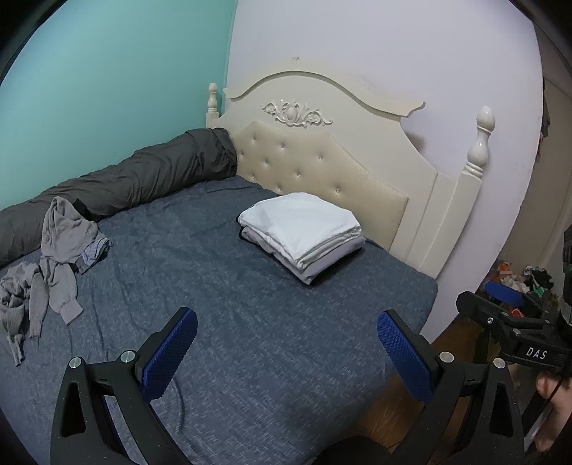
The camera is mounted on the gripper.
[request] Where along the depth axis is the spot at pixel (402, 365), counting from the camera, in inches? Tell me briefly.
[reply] Roughly 3.3 in.
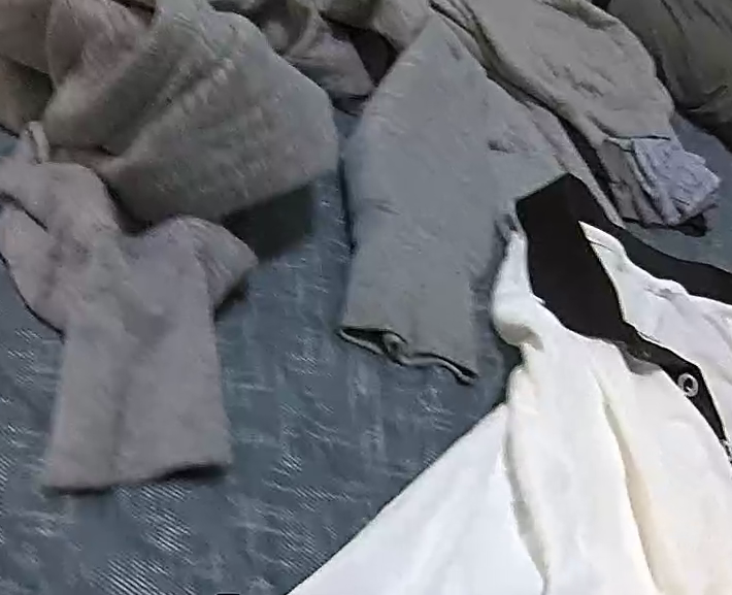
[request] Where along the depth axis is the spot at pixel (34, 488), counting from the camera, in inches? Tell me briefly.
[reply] Roughly 6.0 in.
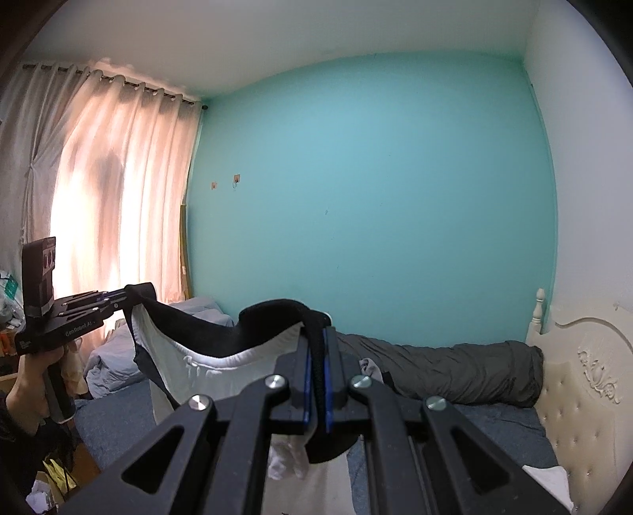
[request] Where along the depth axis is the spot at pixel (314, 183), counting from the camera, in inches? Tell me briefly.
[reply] Roughly 60.0 in.
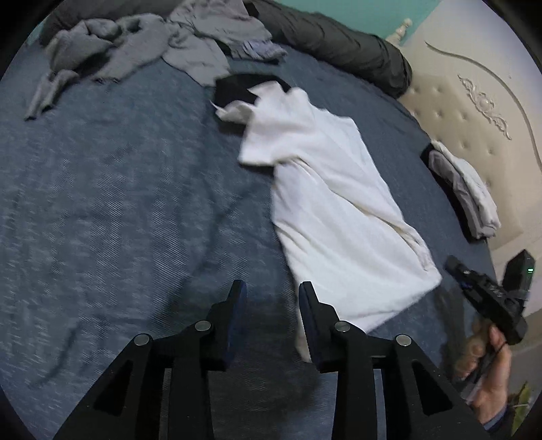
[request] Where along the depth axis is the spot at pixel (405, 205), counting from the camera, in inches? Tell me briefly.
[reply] Roughly 12.6 in.
